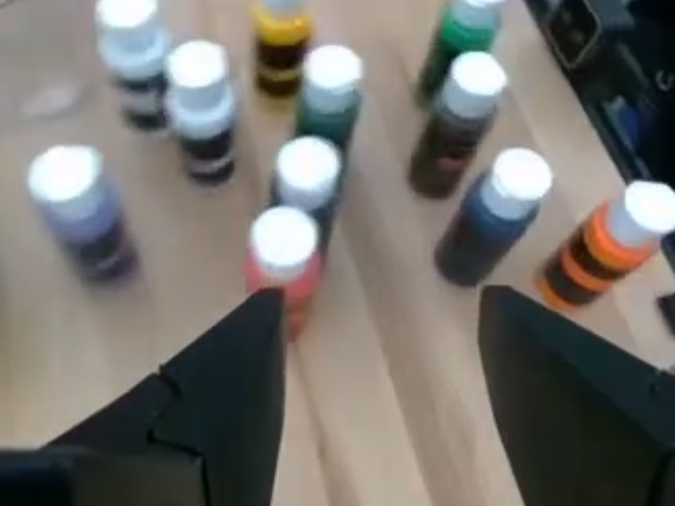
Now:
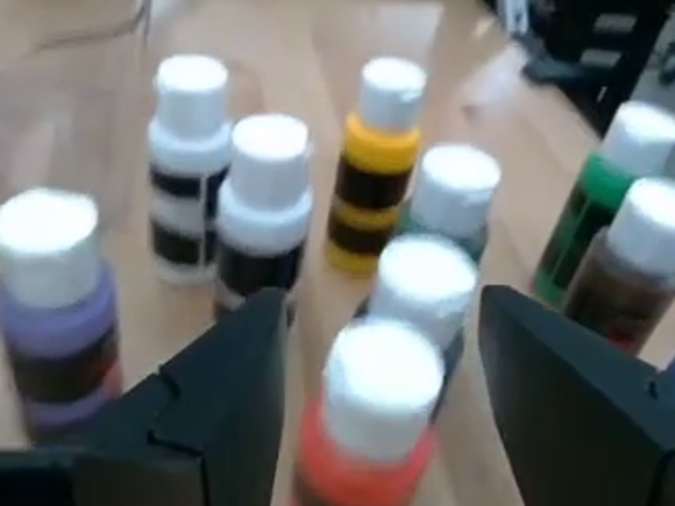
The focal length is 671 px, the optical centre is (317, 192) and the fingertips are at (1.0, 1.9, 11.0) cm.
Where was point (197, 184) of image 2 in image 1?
[146, 83]
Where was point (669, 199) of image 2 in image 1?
[483, 69]
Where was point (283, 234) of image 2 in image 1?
[216, 124]
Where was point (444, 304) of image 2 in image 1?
[319, 187]
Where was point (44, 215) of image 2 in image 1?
[63, 171]
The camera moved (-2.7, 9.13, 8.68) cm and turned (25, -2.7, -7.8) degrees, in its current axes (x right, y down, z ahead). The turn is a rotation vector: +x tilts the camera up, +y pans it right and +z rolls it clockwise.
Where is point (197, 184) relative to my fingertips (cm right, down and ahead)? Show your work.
Match in image 1: (146, 83)
Lens distortion: small
With the camera's turn undone = (146, 83) rotated by (-25, 2.7, 7.8) degrees = (173, 359)
Shift in y = 359 - 184 = 175 px
Pixels from centre = 359 - 192 = 167 px
Depth = (focal length * move down - pixels from centre * move ahead) / shift = (671 * 9.13 - 167 * 8.68) / 175 = (6126.23 - 1449.56) / 175 = 4676.67 / 175 = 26.7 cm
Right of the camera = (x - centre x) * depth / focal length = (197 - 317) * 26.7 / 671 = -4.8 cm
Down from the camera = (y - centre y) * depth / focal length = (184 - 192) * 26.7 / 671 = -0.3 cm
Offset = (right, down, depth) - fingertips = (-4.8, -0.3, 26.7) - (1.0, 1.9, 11.0) = (-5.8, -2.2, 15.7) cm
Between the fingers? no
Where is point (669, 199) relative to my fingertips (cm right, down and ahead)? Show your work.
Match in image 1: (483, 69)
Lens distortion: small
With the camera's turn undone = (483, 69) rotated by (-25, 2.7, 7.8) degrees = (517, 394)
Shift in y = 394 - 199 = 195 px
Pixels from centre = 394 - 192 = 202 px
Depth = (focal length * move down - pixels from centre * move ahead) / shift = (671 * 9.13 - 202 * 8.68) / 195 = (6126.23 - 1753.36) / 195 = 4372.87 / 195 = 22.4 cm
Right of the camera = (x - centre x) * depth / focal length = (669 - 317) * 22.4 / 671 = 11.8 cm
Down from the camera = (y - centre y) * depth / focal length = (199 - 192) * 22.4 / 671 = 0.2 cm
Offset = (right, down, depth) - fingertips = (11.8, 0.2, 22.4) - (1.0, 1.9, 11.0) = (10.8, -1.7, 11.4) cm
Between the fingers? no
